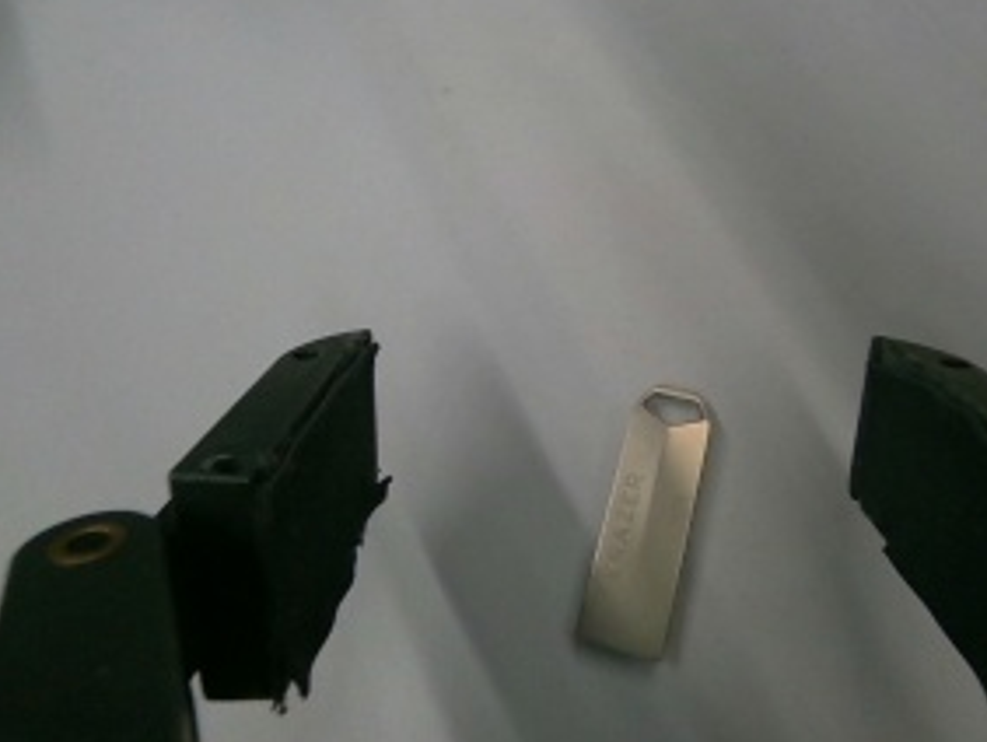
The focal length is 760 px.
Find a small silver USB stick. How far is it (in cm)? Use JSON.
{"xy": [649, 523], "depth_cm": 11.2}
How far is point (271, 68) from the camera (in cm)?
15.5
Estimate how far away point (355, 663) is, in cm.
11.0
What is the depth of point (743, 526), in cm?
11.1
